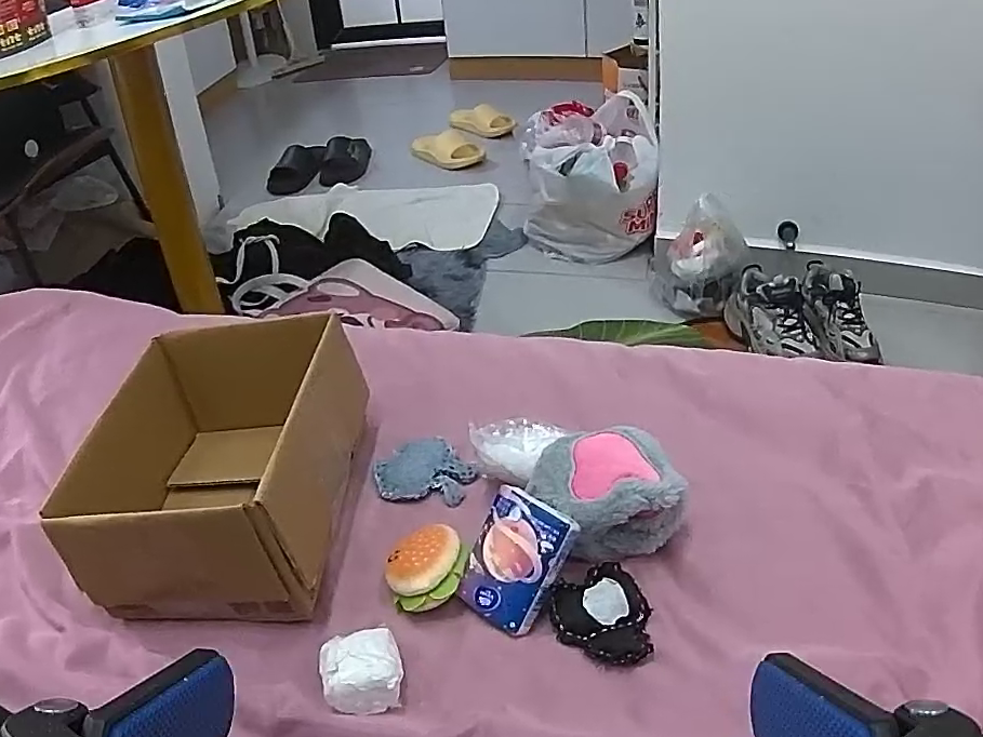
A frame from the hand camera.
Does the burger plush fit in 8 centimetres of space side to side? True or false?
true
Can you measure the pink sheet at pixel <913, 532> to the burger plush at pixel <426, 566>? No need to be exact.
30 centimetres
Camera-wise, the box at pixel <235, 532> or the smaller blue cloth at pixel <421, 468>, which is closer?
the box
